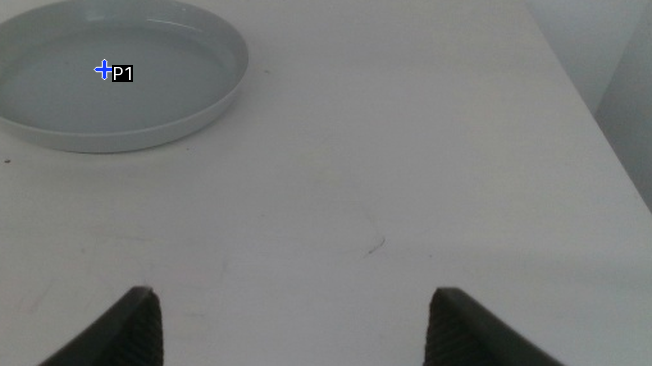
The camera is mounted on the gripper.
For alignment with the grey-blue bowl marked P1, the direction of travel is left.
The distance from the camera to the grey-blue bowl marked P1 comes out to 41.2 cm.
